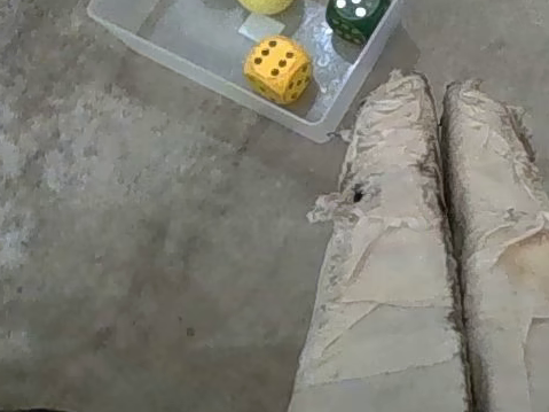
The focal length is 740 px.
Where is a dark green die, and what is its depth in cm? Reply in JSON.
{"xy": [357, 4], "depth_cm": 71.7}
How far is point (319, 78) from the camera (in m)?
0.750
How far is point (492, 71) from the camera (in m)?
0.743
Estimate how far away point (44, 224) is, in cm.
72.0
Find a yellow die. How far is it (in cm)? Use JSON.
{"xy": [275, 67], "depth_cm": 70.3}
